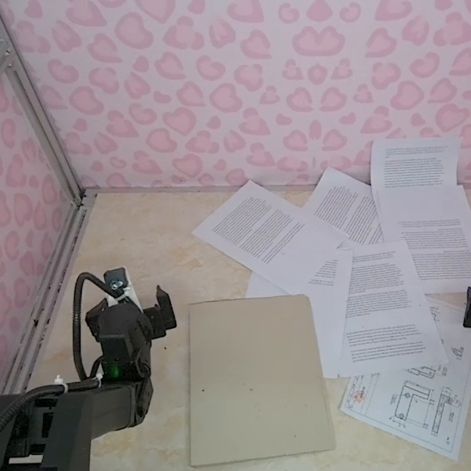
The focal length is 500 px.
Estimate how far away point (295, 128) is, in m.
1.135
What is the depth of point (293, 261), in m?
1.098
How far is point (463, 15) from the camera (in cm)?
94.7
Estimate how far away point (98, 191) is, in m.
1.246
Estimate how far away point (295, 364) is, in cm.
93.3
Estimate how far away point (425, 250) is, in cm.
111.1
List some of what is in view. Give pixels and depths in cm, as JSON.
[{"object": "white text sheet", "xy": [336, 189], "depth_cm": 123.4}]
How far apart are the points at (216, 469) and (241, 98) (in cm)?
72.6
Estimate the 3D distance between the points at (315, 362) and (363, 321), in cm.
13.1
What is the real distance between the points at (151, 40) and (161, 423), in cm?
71.4
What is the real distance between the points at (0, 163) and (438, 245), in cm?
92.2
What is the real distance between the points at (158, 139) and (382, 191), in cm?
54.2
